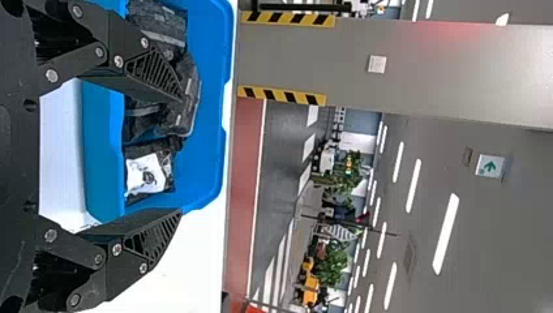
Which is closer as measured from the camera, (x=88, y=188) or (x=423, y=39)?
(x=88, y=188)

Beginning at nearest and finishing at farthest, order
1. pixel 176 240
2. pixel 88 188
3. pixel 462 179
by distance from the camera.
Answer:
pixel 88 188
pixel 176 240
pixel 462 179

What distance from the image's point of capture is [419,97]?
2.165 metres

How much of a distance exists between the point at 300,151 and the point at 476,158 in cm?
369.2

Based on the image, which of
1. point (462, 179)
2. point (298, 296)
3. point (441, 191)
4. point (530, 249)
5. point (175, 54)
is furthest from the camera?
point (298, 296)

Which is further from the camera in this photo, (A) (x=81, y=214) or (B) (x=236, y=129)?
(B) (x=236, y=129)

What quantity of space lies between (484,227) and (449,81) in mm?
2088

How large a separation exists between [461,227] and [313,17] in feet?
11.167

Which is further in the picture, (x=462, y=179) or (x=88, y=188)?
(x=462, y=179)

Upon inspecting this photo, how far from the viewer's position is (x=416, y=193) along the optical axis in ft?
19.857

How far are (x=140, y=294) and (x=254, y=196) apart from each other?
3302mm

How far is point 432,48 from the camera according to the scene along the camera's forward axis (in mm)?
2087

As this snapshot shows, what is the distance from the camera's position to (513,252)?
2.635m

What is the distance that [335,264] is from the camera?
1083.4 cm

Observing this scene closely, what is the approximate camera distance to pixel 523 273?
97.02 inches

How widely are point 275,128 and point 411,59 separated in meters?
2.350

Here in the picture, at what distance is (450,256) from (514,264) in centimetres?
146.4

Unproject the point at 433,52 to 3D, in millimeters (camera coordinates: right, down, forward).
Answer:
(1170, -767, 2089)

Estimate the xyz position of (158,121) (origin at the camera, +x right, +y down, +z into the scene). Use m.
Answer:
(-0.153, -0.044, 0.365)

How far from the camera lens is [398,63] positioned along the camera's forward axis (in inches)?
85.22

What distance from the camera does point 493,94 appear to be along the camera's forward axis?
2031 mm

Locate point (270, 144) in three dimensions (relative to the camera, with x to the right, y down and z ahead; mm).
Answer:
(-88, -162, 4038)

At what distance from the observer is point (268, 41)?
2.399 m
